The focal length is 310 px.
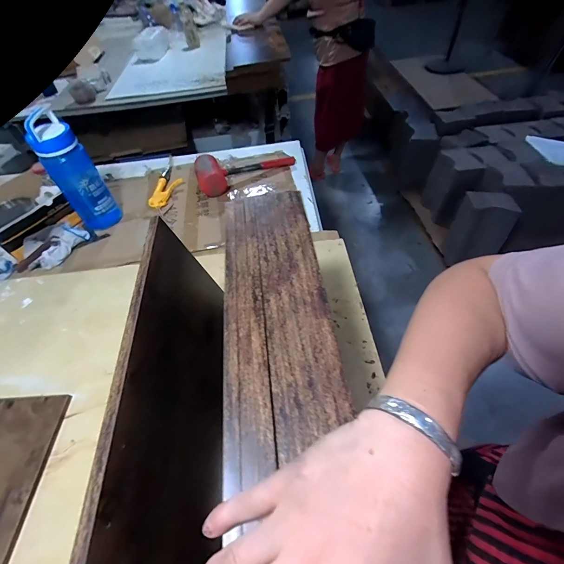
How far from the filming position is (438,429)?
0.624 ft

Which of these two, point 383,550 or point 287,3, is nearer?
point 383,550

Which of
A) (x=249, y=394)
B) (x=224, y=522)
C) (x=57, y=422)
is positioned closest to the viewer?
(x=224, y=522)

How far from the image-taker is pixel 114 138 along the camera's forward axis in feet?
4.96

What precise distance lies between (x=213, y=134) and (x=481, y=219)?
148.7 centimetres

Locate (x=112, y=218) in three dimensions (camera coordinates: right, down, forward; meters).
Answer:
(-0.471, -0.178, 0.866)

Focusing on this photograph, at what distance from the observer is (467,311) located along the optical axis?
0.893 feet

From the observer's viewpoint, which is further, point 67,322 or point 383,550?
point 67,322

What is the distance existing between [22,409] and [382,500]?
25.46 inches

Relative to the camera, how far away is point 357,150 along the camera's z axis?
2.20 metres

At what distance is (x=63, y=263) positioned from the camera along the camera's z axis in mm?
798

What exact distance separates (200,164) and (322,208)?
1216mm

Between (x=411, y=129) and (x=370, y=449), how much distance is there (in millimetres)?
1826

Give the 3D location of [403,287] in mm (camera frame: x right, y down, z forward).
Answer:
(674, 32, 1722)

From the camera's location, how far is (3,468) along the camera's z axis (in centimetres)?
49.3

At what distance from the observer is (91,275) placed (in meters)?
0.77

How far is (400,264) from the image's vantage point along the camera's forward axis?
1758 mm

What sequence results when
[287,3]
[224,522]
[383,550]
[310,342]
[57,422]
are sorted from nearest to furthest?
[383,550]
[224,522]
[310,342]
[57,422]
[287,3]

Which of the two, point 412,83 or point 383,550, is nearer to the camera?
point 383,550

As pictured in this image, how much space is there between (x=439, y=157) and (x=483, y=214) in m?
0.39

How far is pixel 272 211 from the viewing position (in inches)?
15.16

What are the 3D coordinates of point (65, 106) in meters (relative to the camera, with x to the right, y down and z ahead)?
(-0.949, -0.768, 1.363)

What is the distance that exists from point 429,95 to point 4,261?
2.60 metres
